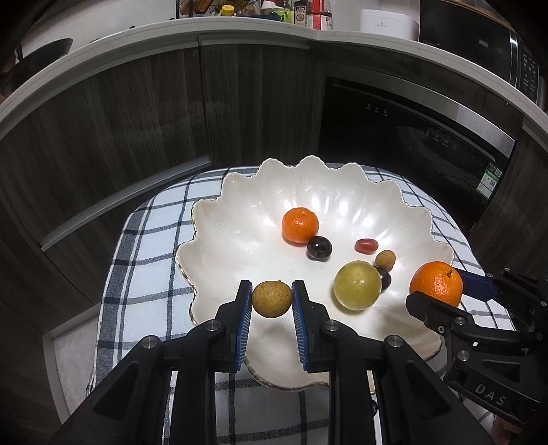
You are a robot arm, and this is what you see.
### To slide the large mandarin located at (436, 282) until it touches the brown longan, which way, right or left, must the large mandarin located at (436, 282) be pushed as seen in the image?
Left

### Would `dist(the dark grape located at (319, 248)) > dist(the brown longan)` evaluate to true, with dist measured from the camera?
Yes

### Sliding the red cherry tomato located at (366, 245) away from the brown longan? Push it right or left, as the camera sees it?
Right

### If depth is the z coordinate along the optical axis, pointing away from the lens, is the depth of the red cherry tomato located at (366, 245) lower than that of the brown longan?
No

